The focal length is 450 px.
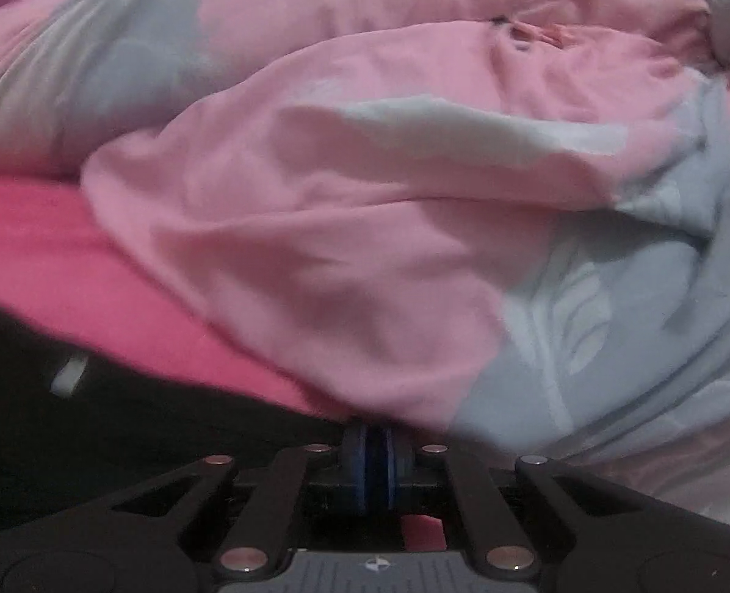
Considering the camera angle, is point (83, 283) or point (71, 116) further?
point (71, 116)

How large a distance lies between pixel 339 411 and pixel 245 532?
0.079 meters

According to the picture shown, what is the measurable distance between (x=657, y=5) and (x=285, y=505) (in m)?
0.391

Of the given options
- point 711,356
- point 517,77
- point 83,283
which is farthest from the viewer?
point 517,77

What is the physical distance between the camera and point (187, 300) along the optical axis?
6.49 inches

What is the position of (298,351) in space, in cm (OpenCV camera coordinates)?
(-2.2, 1.8, 15.0)

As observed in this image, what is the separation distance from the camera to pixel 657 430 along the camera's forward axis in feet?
0.382

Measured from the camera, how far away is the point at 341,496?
91 mm

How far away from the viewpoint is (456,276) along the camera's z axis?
0.143 metres

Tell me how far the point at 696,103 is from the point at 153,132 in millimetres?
292

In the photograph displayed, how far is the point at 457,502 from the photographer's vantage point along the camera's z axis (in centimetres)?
7.4

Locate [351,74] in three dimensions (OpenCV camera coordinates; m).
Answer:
(-0.007, -0.102, 0.191)

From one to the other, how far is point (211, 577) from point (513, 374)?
0.103 metres

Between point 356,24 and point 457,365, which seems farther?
point 356,24

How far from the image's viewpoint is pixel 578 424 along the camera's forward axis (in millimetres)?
117

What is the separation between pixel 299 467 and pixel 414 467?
1.12 inches

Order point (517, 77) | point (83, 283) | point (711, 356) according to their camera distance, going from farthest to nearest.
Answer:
point (517, 77) > point (83, 283) > point (711, 356)

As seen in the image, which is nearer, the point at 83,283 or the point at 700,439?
the point at 700,439

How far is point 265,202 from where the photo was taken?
17.0cm

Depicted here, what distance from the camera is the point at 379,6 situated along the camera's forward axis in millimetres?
236

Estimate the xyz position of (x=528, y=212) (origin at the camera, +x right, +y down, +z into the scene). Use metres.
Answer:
(0.056, -0.030, 0.148)

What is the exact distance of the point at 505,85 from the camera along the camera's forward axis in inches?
7.93

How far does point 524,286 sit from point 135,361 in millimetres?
129
